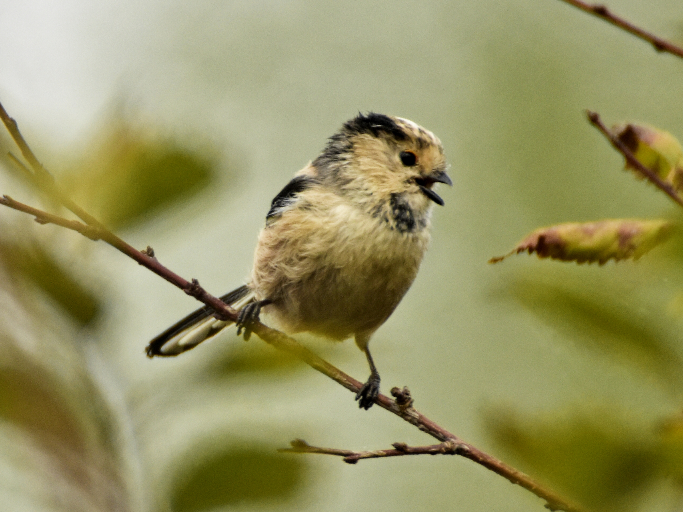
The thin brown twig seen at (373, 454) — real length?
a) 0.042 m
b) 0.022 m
a
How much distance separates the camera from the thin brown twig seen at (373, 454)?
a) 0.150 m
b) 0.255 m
b
